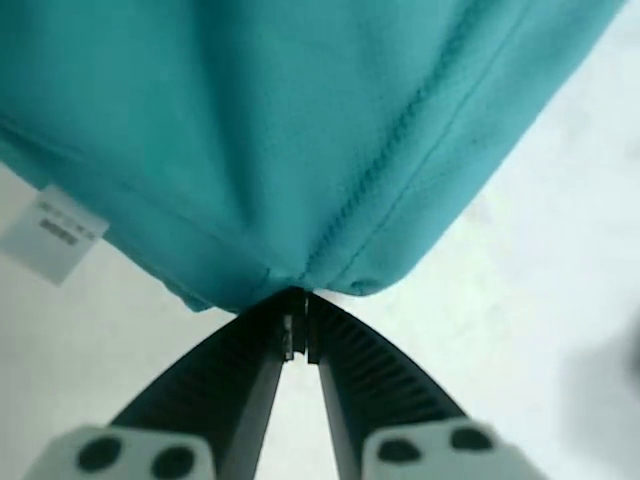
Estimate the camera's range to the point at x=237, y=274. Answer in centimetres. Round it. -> 12 cm
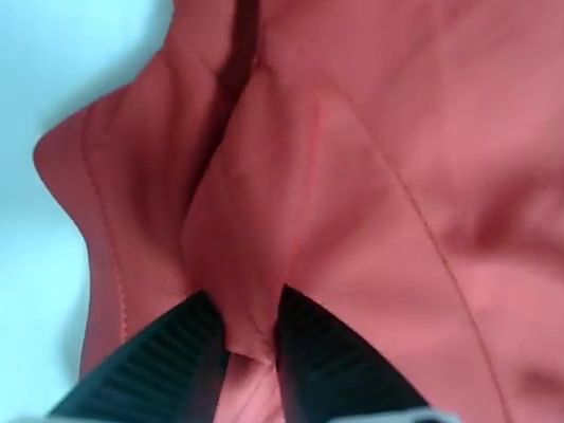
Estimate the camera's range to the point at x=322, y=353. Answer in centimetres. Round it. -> 10 cm
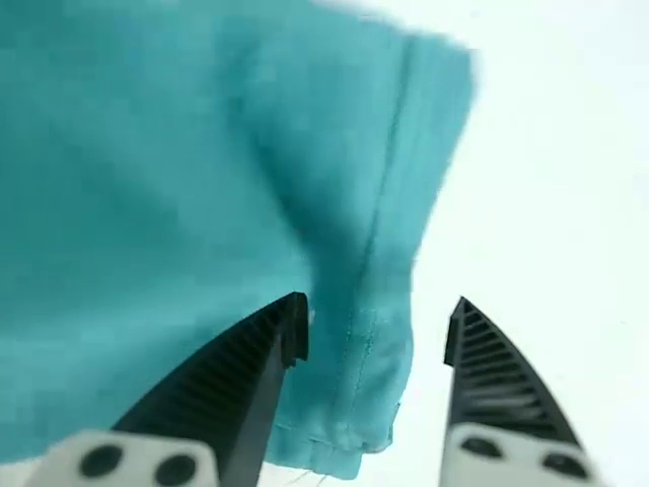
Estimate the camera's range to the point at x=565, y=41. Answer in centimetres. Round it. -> 19 cm
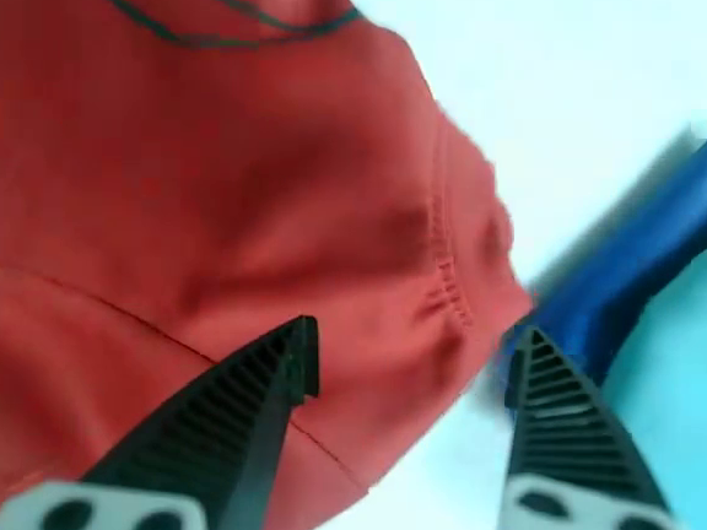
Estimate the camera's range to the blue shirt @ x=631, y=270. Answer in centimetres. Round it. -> 19 cm
